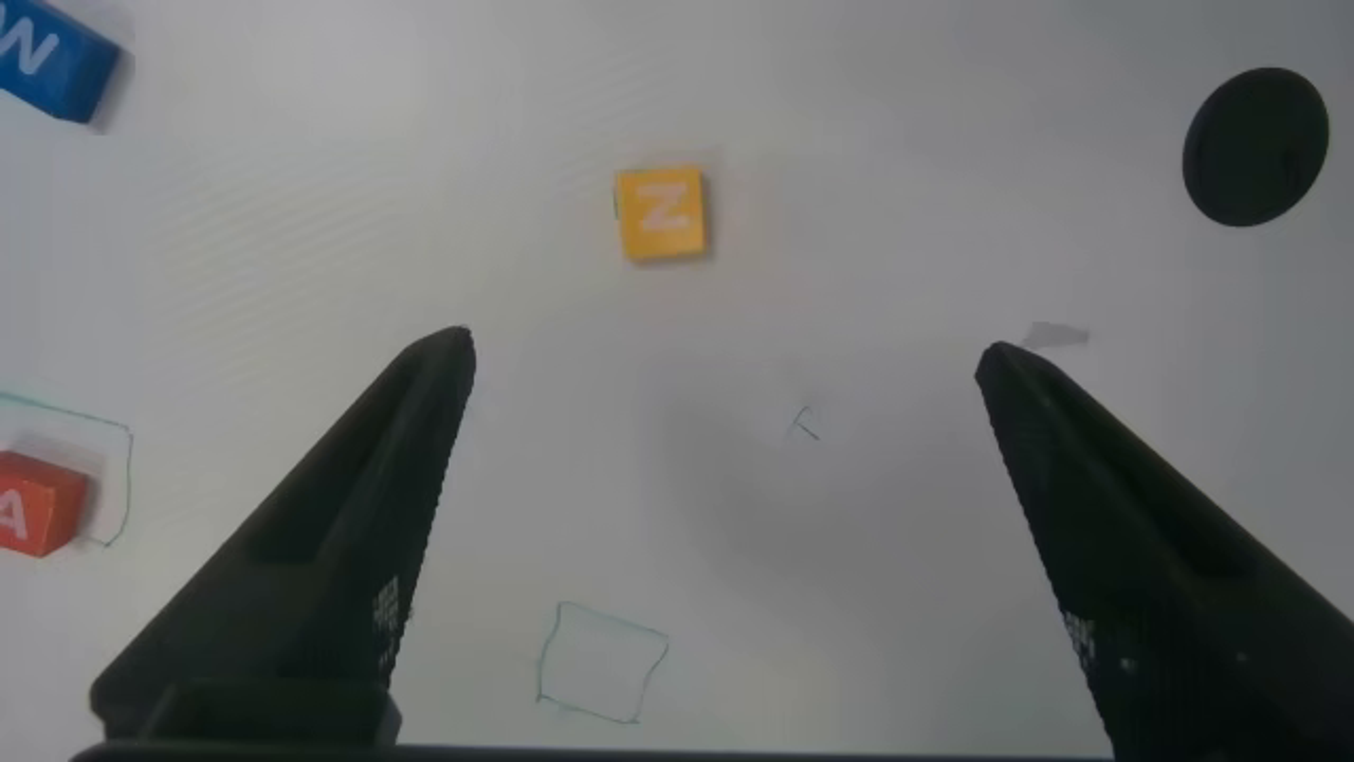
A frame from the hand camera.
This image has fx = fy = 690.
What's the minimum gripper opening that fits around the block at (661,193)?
1 in.

